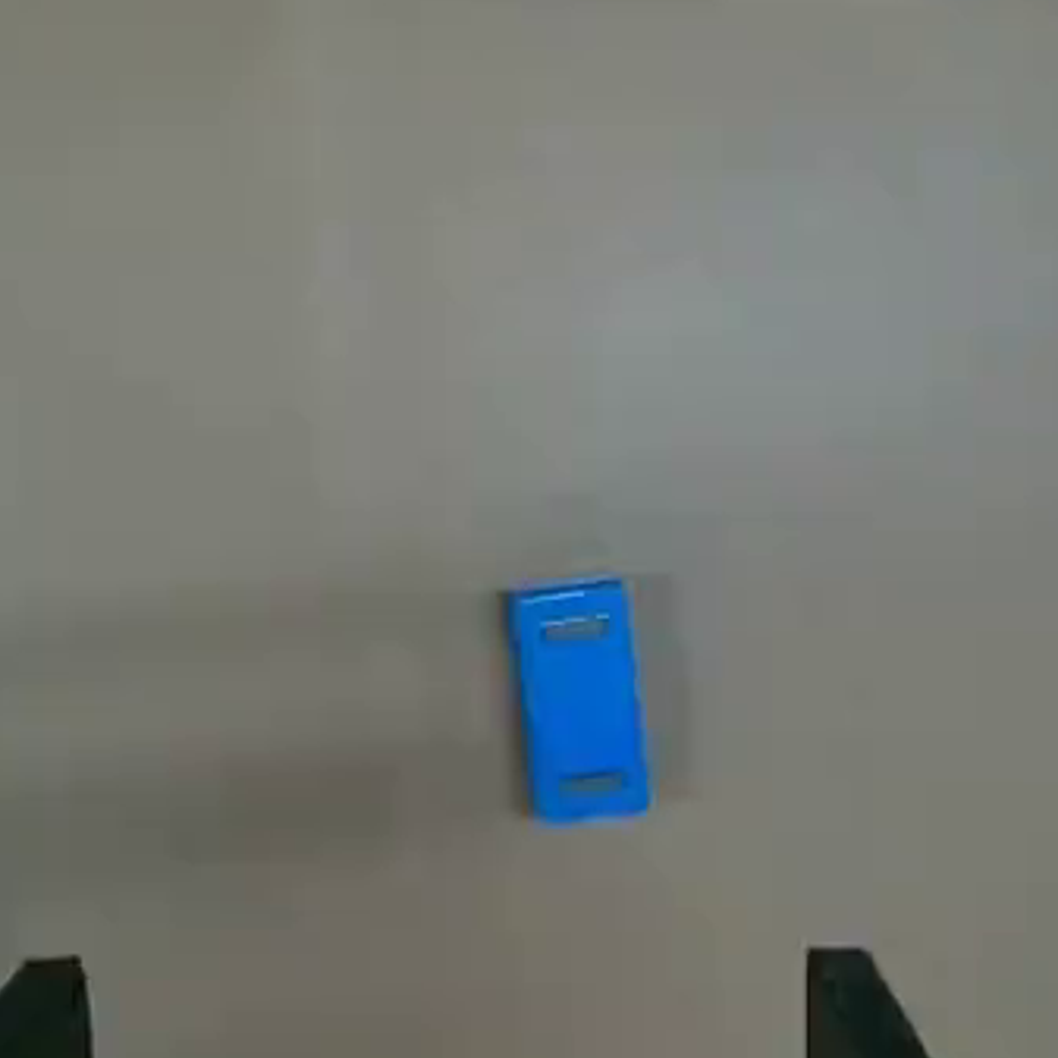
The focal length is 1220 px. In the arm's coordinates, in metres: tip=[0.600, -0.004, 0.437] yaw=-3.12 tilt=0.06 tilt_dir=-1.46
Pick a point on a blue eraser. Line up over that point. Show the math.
Blue eraser: at (572, 623)
Spot straight below the gripper: (514, 606)
Error right in the picture: about 0.027 m
Error up in the picture: about -0.008 m
Picture right, in the arm's axes = (cos(yaw), sin(yaw)) = (cos(-3.12), sin(-3.12)) = (-1.000, -0.022)
Picture up, in the arm's axes = (-sin(yaw), cos(yaw)) = (0.022, -1.000)
Move = error right * picture right + error up * picture up = 0.027 * (-1.000, -0.022) + (-0.008) * (0.022, -1.000) = (-0.027, 0.007) m
Target = tip + move = (0.600, -0.004) + (-0.027, 0.007) = (0.573, 0.003) m
Distance to move = sqrt((-0.027)^2 + 0.007^2) = 0.028 m
Lined up before moving (within 0.02 m)? 0.028 >= 0.02, so no
